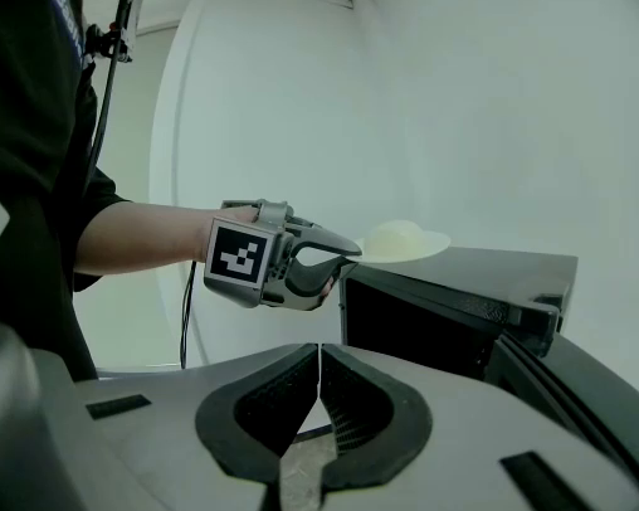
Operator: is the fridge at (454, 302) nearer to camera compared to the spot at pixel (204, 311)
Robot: yes
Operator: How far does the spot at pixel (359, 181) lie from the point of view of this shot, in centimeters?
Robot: Approximately 77.6 centimeters.
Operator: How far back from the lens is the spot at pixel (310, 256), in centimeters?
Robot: I'd say 73.4 centimeters.
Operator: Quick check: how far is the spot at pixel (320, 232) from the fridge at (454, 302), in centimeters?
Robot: 16.8 centimeters or so.
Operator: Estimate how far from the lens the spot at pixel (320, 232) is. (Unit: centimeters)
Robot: Approximately 23.1 centimeters.
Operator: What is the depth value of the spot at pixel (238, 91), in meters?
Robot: Maybe 0.608 meters.
